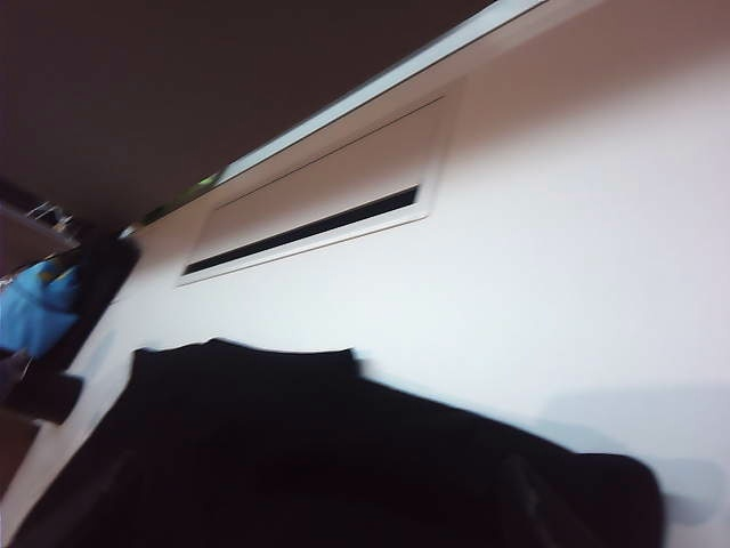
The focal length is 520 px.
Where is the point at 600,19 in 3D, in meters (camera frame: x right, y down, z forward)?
(0.126, -0.139, 0.287)

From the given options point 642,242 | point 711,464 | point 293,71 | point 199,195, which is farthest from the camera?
point 199,195

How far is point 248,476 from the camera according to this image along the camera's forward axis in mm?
289

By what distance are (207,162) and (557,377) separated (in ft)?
1.738

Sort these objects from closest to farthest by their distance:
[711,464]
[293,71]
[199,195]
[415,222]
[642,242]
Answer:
[711,464] → [642,242] → [415,222] → [293,71] → [199,195]

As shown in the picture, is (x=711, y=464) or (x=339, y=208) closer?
(x=711, y=464)

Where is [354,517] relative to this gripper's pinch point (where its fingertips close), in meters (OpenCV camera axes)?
(0.001, 0.068, 0.127)

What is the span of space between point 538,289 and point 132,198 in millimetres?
700

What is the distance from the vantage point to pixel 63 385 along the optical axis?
658 millimetres

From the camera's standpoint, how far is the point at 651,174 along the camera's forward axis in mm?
216

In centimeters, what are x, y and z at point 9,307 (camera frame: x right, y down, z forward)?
(-54.3, 5.3, 78.1)

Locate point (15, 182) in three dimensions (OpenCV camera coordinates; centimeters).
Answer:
(-56.2, -14.2, 82.2)

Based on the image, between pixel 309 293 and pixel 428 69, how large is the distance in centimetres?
20.0

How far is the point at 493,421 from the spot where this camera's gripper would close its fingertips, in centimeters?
12.7

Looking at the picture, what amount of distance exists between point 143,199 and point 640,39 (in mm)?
689

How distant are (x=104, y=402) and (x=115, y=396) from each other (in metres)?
0.032

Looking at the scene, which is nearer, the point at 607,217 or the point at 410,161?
the point at 607,217

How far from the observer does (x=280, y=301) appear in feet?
1.306

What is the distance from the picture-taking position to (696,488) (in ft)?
0.504

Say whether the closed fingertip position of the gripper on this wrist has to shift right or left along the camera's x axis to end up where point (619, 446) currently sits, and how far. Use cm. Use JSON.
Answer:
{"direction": "right", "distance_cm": 9.2}

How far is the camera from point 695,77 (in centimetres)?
22.3

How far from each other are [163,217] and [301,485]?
2.151 feet

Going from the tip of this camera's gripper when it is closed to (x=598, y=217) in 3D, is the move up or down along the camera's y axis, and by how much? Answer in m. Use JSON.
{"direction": "up", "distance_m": 0.061}

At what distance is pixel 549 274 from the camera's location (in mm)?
228

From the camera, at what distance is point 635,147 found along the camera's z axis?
22.8cm

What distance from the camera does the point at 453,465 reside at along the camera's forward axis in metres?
0.197

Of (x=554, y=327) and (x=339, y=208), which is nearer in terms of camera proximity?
(x=554, y=327)
